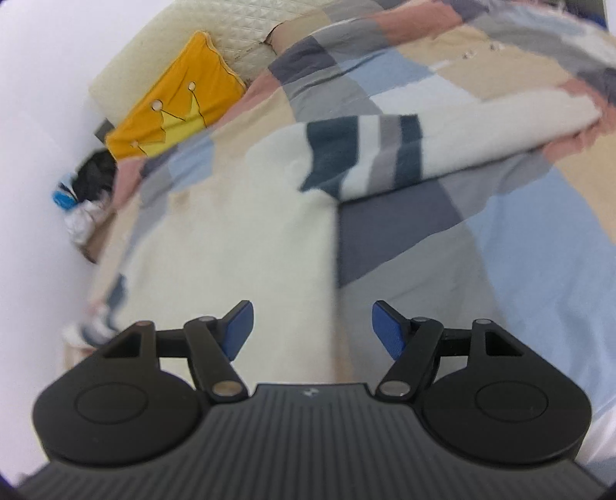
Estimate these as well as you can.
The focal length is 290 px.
which of pixel (173, 248) and the cream sweater located at (239, 239) does the camera see from farther away Answer: pixel (173, 248)
What distance separates pixel (393, 261) from the camera? Answer: ~30.6cm
Which is closer to the camera if you compare pixel (340, 281) and pixel (86, 276)? Answer: pixel (340, 281)
